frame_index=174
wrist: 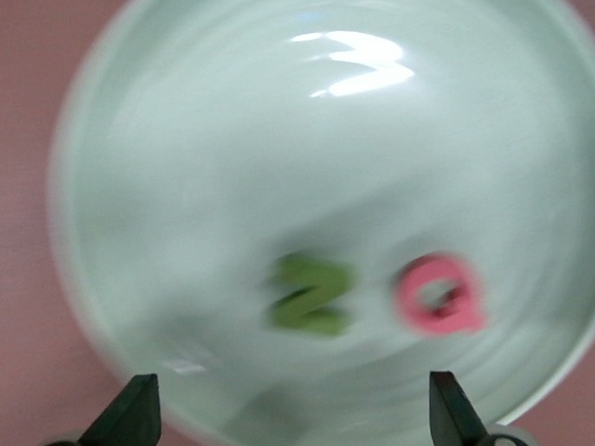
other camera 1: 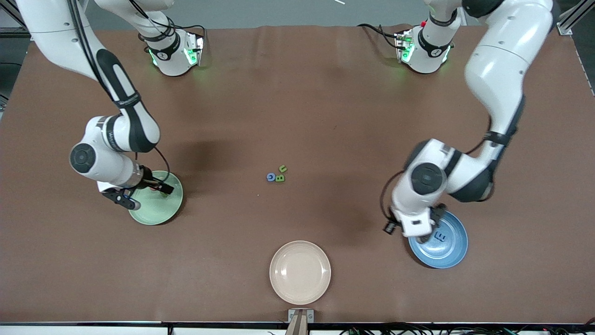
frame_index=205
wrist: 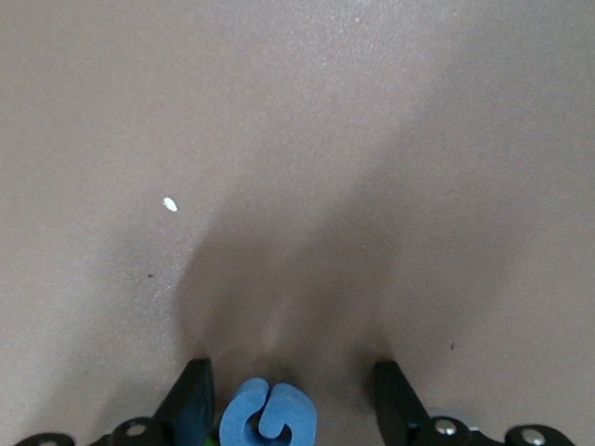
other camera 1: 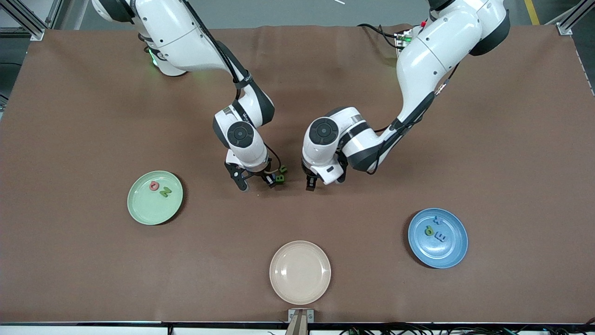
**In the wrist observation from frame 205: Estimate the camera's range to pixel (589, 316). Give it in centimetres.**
14.0 centimetres

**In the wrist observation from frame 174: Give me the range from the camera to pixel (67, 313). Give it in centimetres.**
20.2 centimetres

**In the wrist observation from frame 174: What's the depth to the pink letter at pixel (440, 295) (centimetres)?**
17.9 centimetres

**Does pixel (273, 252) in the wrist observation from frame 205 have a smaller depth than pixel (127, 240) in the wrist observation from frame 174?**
yes

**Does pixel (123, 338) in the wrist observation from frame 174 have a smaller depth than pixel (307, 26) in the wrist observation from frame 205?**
no

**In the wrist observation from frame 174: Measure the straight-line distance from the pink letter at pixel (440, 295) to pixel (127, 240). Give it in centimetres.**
12.4 centimetres

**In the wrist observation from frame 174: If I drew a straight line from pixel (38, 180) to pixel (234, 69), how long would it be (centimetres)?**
9.2 centimetres

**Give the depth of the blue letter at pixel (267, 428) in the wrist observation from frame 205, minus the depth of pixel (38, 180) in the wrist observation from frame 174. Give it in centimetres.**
-4.1 centimetres

